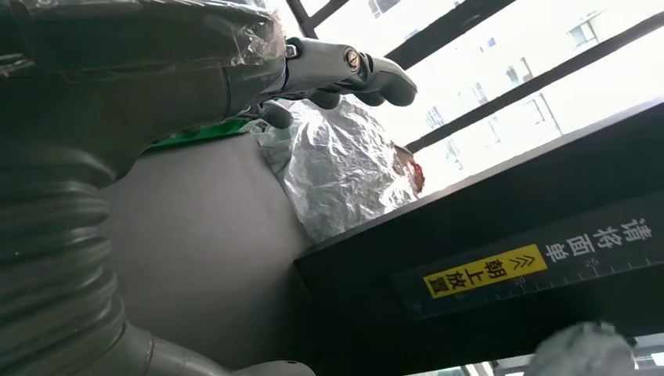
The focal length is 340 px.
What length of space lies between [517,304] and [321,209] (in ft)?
0.722

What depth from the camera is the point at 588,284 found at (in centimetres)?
23.5

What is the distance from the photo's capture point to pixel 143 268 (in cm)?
21.9

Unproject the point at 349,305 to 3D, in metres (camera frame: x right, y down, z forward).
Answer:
(0.015, 0.112, 0.327)

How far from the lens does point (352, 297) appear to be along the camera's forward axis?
1.061 feet

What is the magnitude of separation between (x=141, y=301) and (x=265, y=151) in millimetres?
216

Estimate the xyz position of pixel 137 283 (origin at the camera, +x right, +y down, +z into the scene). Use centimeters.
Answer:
(-12.5, 5.9, 21.2)

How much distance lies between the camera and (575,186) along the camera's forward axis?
0.226 meters

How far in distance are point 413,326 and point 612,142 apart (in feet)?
0.677

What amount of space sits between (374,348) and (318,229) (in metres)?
0.139

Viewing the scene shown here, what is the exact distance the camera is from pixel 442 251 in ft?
0.904

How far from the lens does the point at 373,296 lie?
0.313m

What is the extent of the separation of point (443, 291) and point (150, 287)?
22.2 centimetres

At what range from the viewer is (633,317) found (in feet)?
0.744

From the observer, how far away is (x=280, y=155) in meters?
0.392

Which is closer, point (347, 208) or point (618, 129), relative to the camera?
point (618, 129)

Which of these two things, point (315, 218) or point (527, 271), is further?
point (315, 218)

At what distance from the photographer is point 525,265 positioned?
0.820 feet

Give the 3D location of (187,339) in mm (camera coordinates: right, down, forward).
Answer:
(-98, 99, 223)

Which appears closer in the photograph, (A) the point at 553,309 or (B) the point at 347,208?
(A) the point at 553,309

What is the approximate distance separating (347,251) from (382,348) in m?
0.102
